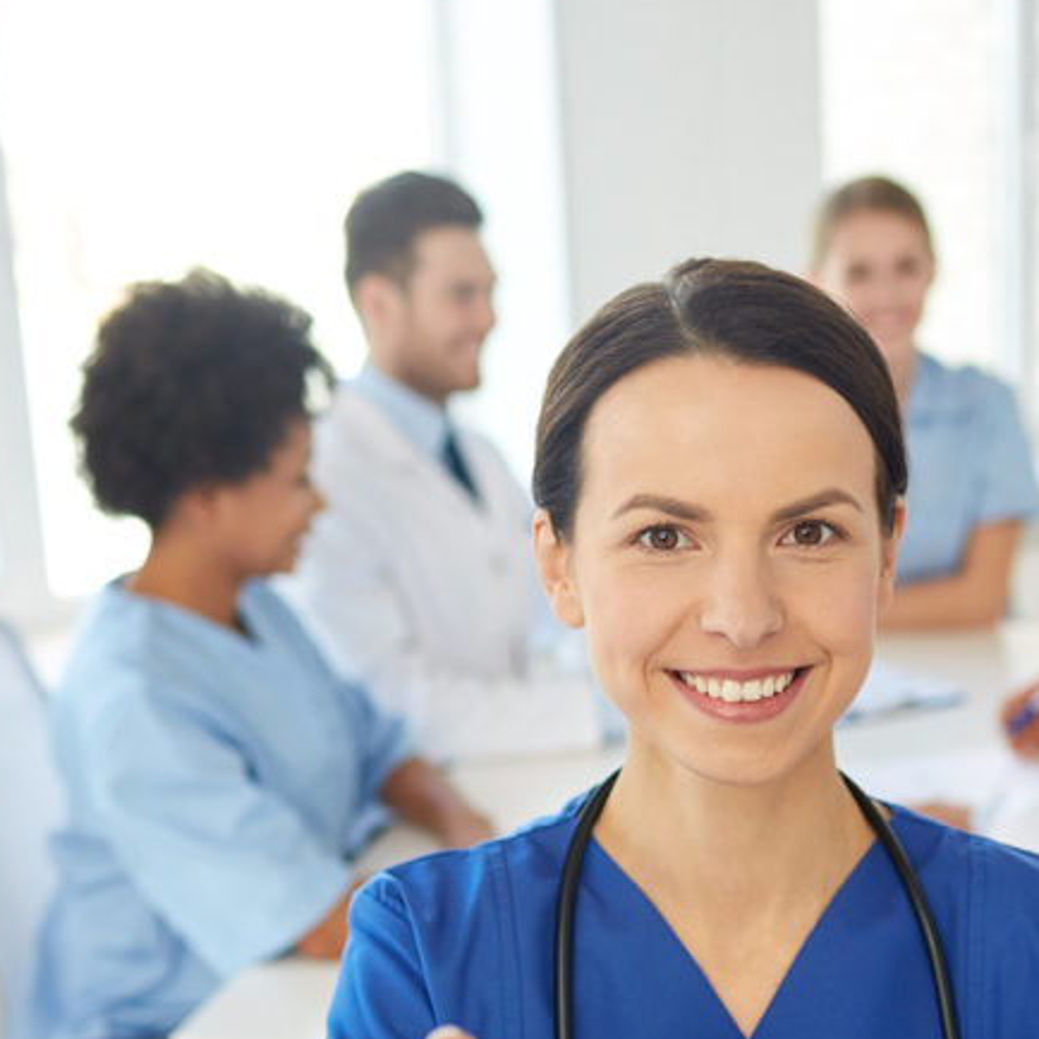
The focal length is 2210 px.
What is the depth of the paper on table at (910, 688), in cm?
275.8
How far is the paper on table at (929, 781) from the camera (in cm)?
241.8
